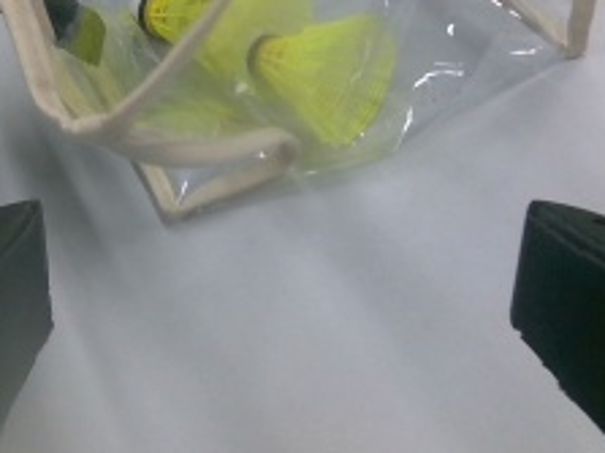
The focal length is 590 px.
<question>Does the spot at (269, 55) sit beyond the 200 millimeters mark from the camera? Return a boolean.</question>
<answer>True</answer>
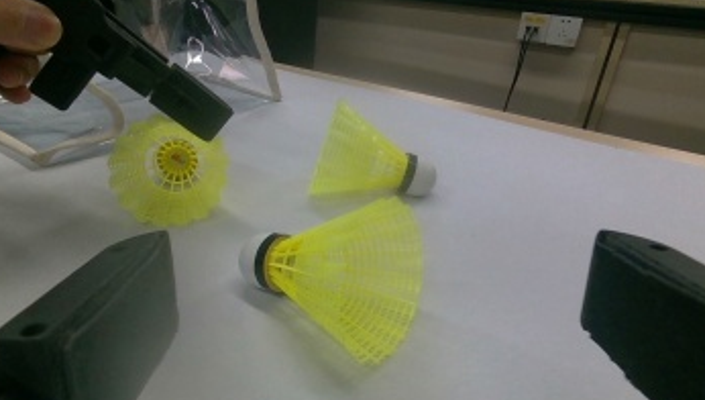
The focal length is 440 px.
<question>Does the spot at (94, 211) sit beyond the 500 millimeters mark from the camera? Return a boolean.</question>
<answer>False</answer>
